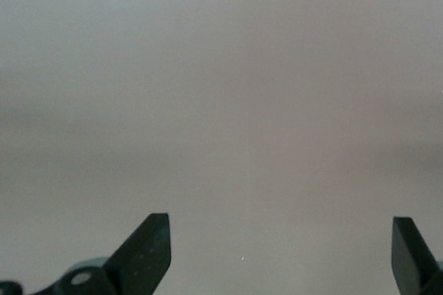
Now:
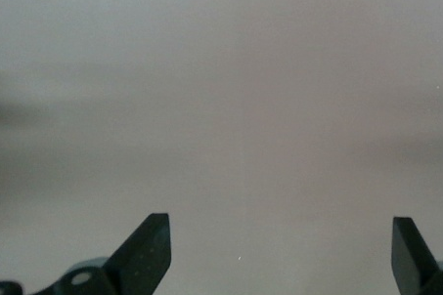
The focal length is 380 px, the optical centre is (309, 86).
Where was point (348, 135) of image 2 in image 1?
[353, 137]
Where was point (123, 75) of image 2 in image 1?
[132, 74]
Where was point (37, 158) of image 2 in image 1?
[45, 155]
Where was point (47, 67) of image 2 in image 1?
[57, 65]
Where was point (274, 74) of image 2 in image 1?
[281, 76]
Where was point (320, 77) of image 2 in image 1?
[326, 79]
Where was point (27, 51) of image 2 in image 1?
[38, 48]
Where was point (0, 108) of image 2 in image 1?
[9, 105]
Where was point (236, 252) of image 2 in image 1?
[239, 251]
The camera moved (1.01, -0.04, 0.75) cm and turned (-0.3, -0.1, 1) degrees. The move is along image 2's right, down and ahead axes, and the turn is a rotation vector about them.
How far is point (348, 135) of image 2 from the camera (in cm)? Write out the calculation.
Same point in image 1: (353, 137)
Lens distortion: small
Corrected for the turn = (353, 137) rotated by (0.3, 0.1, -1) degrees = (355, 134)
Shift in x = 355 - 348 = 7 px, too small to triangulate
Depth ≈ 58.5 cm
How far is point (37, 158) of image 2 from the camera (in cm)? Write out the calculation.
Same point in image 1: (45, 155)
Lens distortion: small
Corrected for the turn = (45, 155) rotated by (0.3, 0.1, -1) degrees = (47, 157)
Shift in x = 47 - 37 = 10 px
Pixels from centre = 47 - 309 = -262 px
Depth = (focal length * move right - pixels from centre * move ahead) / shift = (380 * 1.01 - (-262) * 0.75) / 10 = (383.8 - (-196.5)) / 10 = 580.3 / 10 = 58.0 cm
